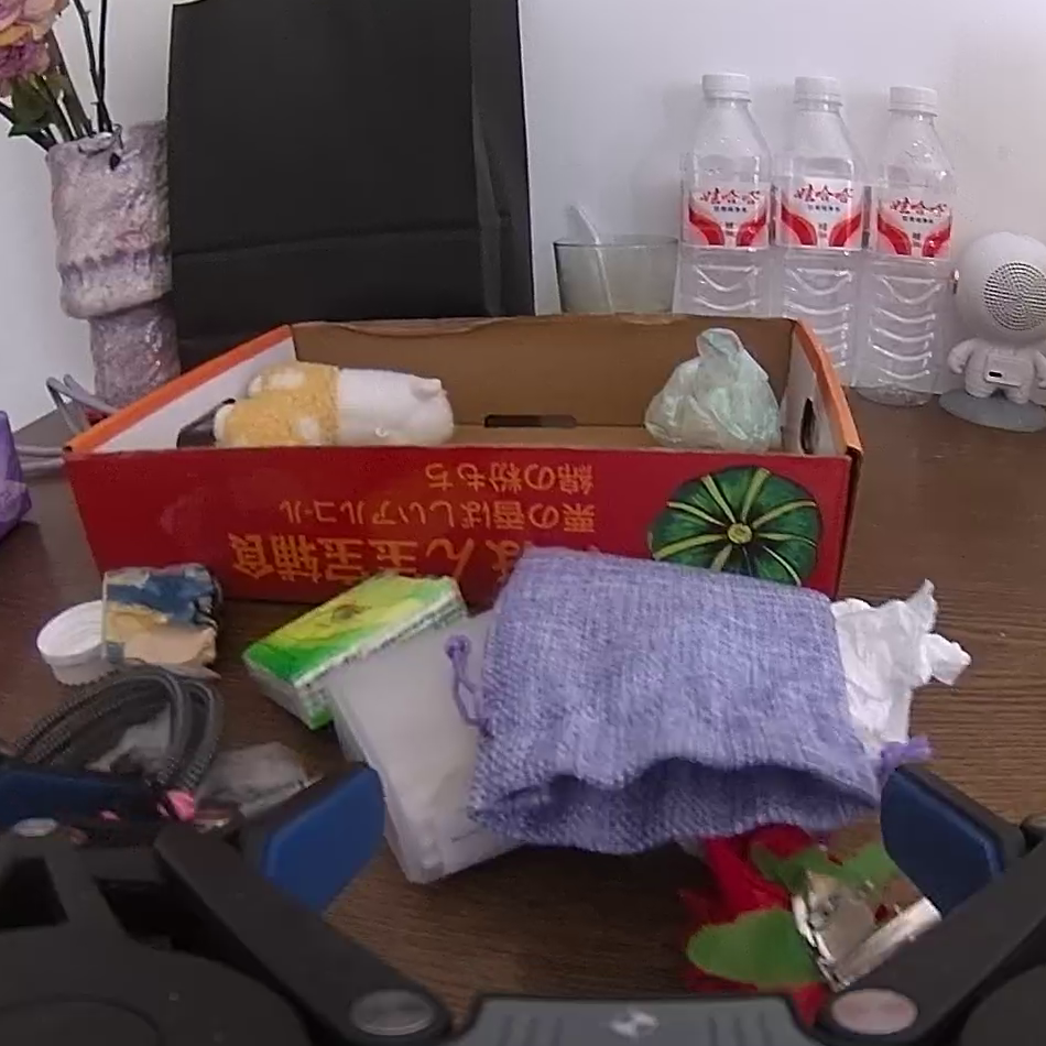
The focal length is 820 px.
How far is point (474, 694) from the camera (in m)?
0.19
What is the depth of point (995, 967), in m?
0.06
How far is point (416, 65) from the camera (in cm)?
42.0
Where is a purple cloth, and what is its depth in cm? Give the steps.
Location: (655, 706)
Opposite edges: (481, 689), (852, 731)
Apparent size = √((852 − 481)² + (731 − 689)²) = 373 px
Real size ≈ 8.5 cm
Distance from the camera = focal length × real size / apparent size = 820 × 8.5 / 373 = 18.7 cm
